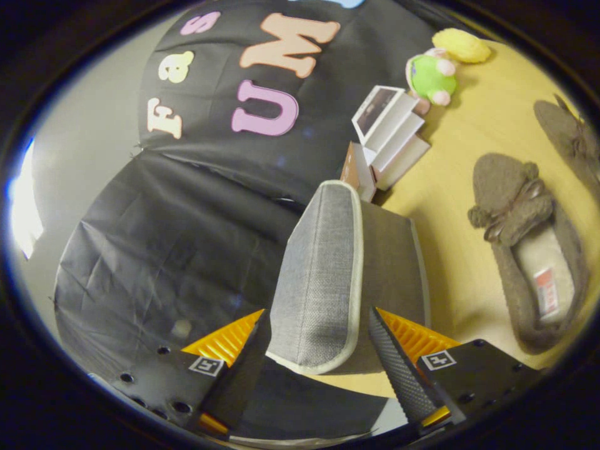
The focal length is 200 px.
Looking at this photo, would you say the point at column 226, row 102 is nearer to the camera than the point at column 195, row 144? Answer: Yes.
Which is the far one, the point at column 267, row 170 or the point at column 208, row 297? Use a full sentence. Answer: Comparing how far the point at column 267, row 170 and the point at column 208, row 297 are from the camera, the farther is the point at column 267, row 170.
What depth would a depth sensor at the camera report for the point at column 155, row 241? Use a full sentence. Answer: The estimated depth of the point at column 155, row 241 from the camera is 779 mm.
